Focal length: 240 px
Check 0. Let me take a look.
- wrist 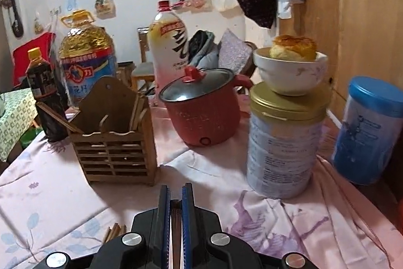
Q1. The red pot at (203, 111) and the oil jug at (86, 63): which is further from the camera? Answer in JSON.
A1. {"result": "oil jug"}

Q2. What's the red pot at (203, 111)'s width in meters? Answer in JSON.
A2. {"result_m": 0.147}

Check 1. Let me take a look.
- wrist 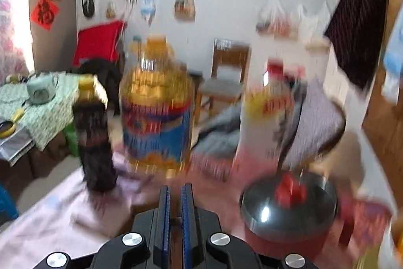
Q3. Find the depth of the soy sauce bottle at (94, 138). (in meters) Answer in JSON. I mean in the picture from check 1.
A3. {"result_m": 0.480}

